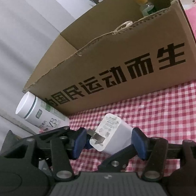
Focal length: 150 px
Prompt: How distant is the white plug-in charger located at 116,132 from the white supplement bottle located at 36,112?
A) 28.0 centimeters
B) 18.4 centimeters
C) 12.0 centimeters
Response: B)

Prompt: In this picture, how far from the camera is the dropper bottle located at 143,2?
A) 260.9 centimeters
B) 119.1 centimeters
C) 24.8 centimeters
D) 54.3 centimeters
Response: C)

Prompt: i need the depth for the spot at pixel 57,27
A) 70.7 centimeters
B) 34.5 centimeters
C) 16.9 centimeters
D) 144.6 centimeters
Response: D)

Prompt: For the white plug-in charger located at 116,132 and the white supplement bottle located at 36,112, whose distance to the camera is larger?
A) the white supplement bottle
B) the white plug-in charger
Response: A)

Prompt: Say the depth of the spot at pixel 9,37.
A) 515.8 centimeters
B) 185.3 centimeters
C) 111.1 centimeters
D) 309.2 centimeters
Response: C)

Prompt: From this vantage point, how far off is the spot at pixel 5,73?
A) 153.1 centimeters
B) 77.4 centimeters
C) 215.4 centimeters
D) 108.9 centimeters
Response: D)

